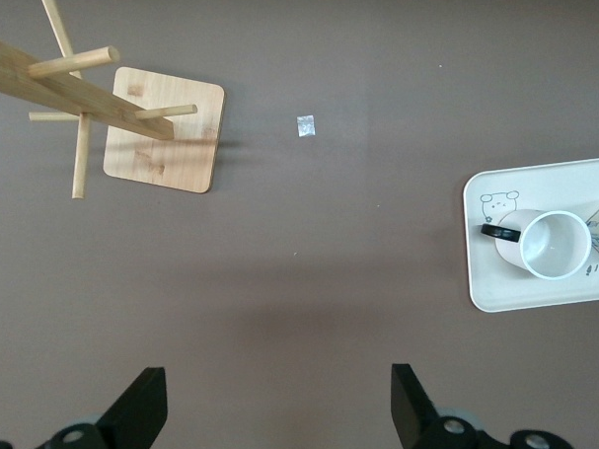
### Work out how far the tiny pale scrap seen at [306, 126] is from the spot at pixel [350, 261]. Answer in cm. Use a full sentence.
Measured point to point, the tiny pale scrap seen at [306, 126] and the spot at pixel [350, 261] are 21.6 centimeters apart.

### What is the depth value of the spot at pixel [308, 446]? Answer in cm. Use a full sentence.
The picture puts the spot at pixel [308, 446] at a depth of 62.3 centimeters.

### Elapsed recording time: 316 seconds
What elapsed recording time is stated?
The stated elapsed recording time is 316 seconds.

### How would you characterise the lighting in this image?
The lighting is rather dim and soft, with faint shadows on the surface.

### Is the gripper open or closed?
The gripper is open.

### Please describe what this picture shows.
The picture shows a grey-brown surface viewed from above, with a wooden peg stand at the upper left, a small shiny scrap near the upper centre, a white mug on a pale tray at the right, and two black gripper fingers at the bottom.

